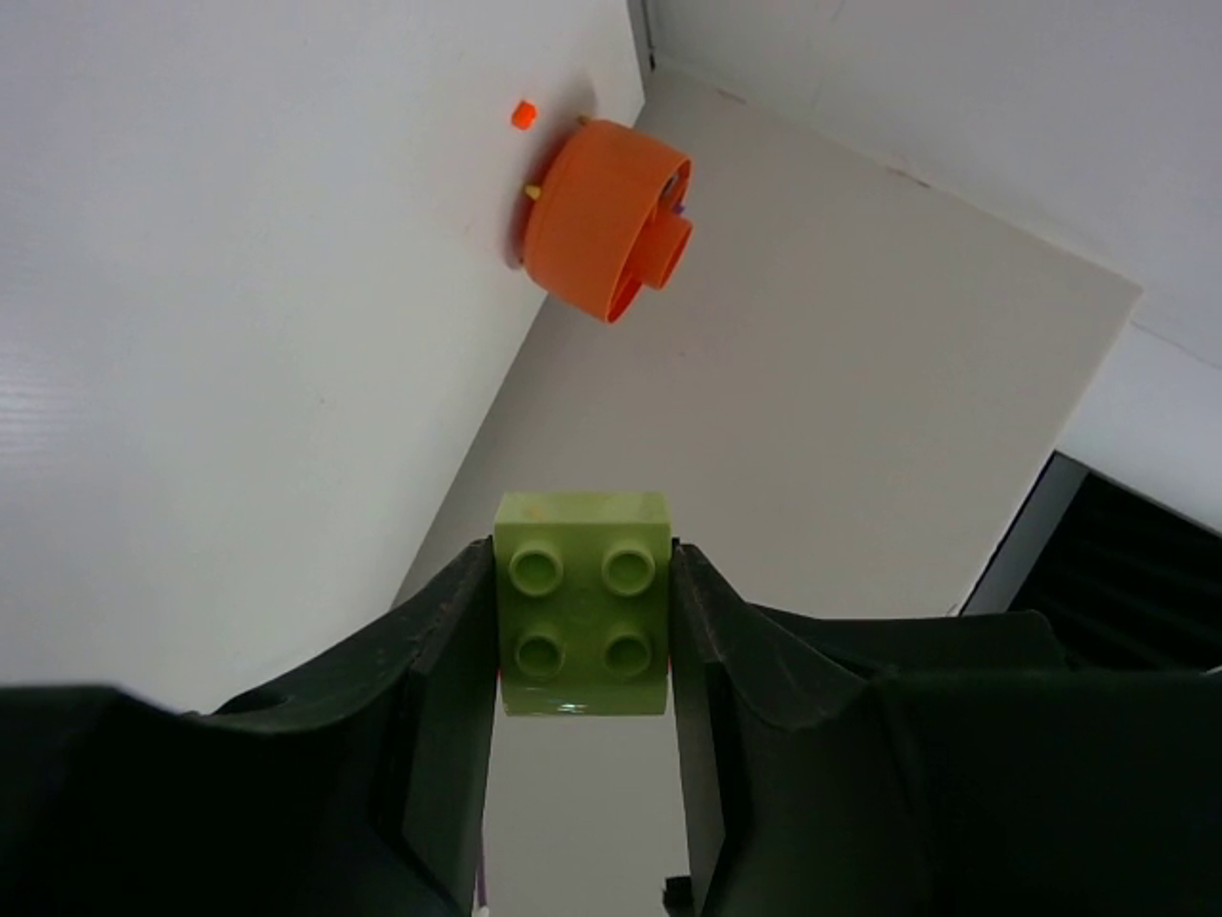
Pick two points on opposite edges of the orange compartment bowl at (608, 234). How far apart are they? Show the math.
Actual size ≈ 14.1 cm
Opposite edges: (569, 303), (652, 137)
Size in the image = √((652 - 569)² + (303 - 137)²) = 186 px
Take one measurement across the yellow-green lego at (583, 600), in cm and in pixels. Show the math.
Actual size ≈ 4.3 cm
Opposite edges: (583, 493), (583, 713)
Size in the image = 713 - 493 = 220 px
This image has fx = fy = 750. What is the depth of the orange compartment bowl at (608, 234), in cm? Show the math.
Distance from the camera = focal length × actual size / size in the image = 750 × 14.1 / 186 = 56.9 cm
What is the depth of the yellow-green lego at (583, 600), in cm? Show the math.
Distance from the camera = focal length × actual size / size in the image = 750 × 4.3 / 220 = 14.7 cm
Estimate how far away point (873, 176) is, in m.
0.80
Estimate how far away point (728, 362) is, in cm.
83.2
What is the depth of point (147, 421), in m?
0.30
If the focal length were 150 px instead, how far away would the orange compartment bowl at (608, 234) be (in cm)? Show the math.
Distance from the camera = focal length × actual size / size in the image = 150 × 14.1 / 186 = 11.4 cm
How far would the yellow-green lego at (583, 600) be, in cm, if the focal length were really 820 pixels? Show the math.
Distance from the camera = focal length × actual size / size in the image = 820 × 4.3 / 220 = 16.0 cm
